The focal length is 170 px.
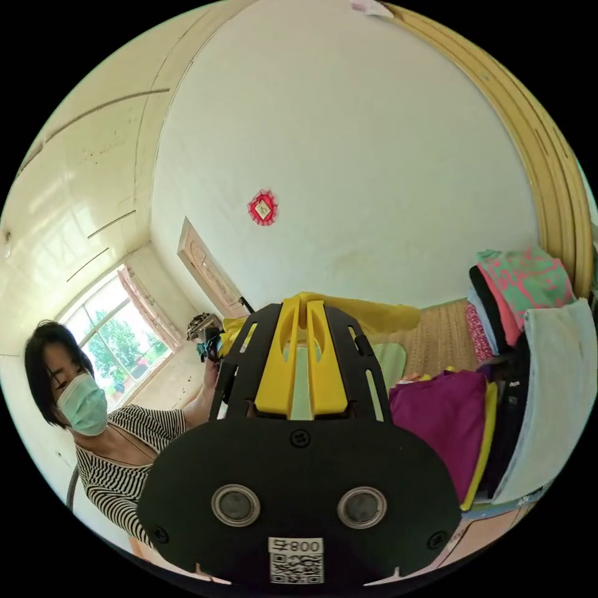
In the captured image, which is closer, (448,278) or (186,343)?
(448,278)

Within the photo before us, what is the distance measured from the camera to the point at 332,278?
1307 mm

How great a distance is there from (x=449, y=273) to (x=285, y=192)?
3.842 feet

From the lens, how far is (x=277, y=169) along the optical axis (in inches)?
37.33

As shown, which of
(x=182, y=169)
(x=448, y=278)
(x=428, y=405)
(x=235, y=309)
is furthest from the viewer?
(x=235, y=309)

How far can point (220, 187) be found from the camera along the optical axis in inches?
49.07

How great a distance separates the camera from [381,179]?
2.355 ft

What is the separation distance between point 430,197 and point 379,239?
390 millimetres

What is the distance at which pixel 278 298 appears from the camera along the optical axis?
5.854 ft

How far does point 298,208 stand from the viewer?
107.9cm

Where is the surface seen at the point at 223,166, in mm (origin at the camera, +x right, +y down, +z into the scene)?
(-642, -1145, 1086)

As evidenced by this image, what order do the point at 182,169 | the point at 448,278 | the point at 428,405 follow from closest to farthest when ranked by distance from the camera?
the point at 428,405 → the point at 448,278 → the point at 182,169

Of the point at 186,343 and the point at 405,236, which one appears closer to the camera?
the point at 405,236

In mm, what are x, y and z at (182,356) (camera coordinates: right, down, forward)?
(-2559, 1123, 3153)

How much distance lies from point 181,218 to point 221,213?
954mm

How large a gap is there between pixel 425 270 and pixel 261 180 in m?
1.258

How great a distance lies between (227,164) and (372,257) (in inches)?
53.07

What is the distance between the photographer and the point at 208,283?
8.703 ft

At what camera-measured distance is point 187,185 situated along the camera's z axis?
140.9 centimetres

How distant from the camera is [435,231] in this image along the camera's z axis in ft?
2.390

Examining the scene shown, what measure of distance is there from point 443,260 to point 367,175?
0.638 meters

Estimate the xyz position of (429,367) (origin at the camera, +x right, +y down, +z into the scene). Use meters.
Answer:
(0.651, 0.318, 0.710)

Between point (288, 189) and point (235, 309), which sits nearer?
point (288, 189)
